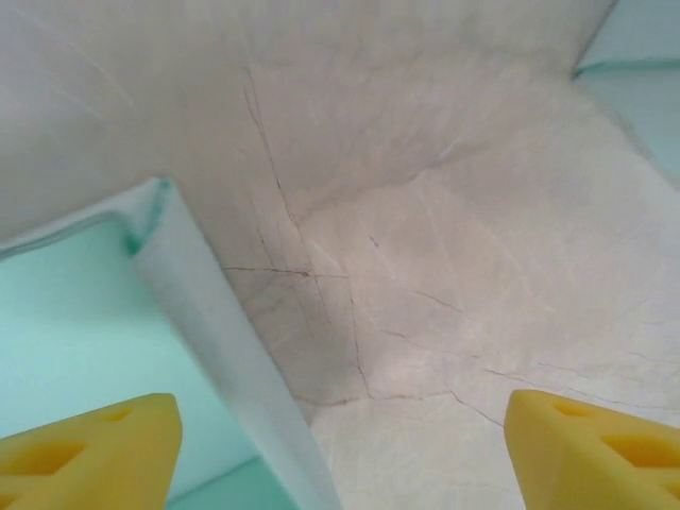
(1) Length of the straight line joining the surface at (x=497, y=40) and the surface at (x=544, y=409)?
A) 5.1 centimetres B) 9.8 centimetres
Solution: B) 9.8 centimetres
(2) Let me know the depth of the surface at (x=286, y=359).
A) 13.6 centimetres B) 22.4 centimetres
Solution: A) 13.6 centimetres
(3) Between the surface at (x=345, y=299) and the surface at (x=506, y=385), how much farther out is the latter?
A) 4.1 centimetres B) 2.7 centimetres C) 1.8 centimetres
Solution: A) 4.1 centimetres
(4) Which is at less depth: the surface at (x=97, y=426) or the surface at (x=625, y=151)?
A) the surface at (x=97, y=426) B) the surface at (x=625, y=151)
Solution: A) the surface at (x=97, y=426)
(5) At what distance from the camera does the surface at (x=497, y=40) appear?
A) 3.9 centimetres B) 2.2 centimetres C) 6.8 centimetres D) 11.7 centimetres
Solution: D) 11.7 centimetres
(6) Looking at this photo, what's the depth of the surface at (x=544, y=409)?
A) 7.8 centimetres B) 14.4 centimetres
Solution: A) 7.8 centimetres
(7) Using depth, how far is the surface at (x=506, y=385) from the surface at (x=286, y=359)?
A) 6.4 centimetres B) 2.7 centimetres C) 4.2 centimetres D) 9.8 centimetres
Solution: D) 9.8 centimetres
